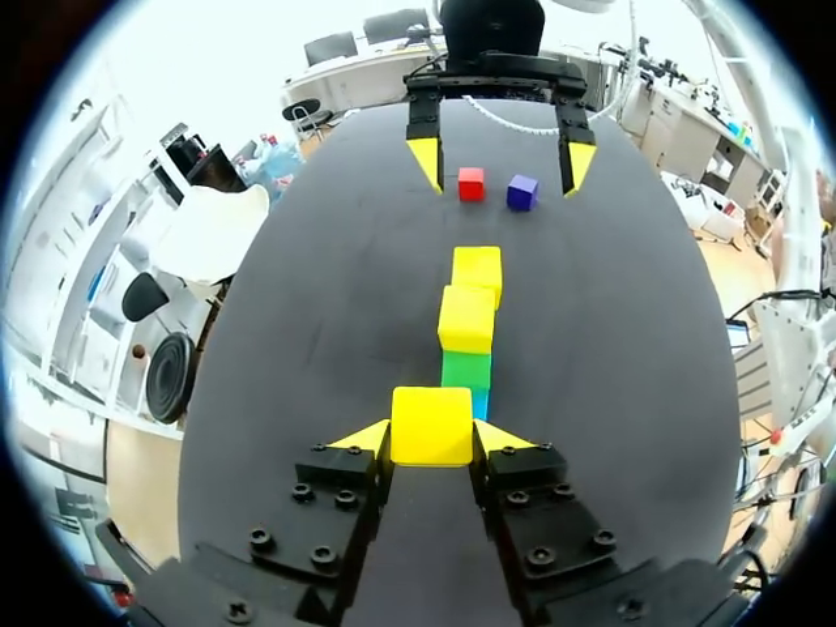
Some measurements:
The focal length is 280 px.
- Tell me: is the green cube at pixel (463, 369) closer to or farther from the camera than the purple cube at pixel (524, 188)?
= closer
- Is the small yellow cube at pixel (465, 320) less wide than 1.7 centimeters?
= no
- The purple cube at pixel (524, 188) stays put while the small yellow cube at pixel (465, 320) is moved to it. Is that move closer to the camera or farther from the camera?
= farther
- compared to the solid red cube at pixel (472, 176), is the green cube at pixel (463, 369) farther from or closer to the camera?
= closer
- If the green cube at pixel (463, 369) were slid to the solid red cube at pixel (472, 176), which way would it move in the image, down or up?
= up
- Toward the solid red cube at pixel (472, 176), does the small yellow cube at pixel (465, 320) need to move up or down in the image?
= up
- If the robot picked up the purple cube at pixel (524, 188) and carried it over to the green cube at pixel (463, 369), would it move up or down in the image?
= down
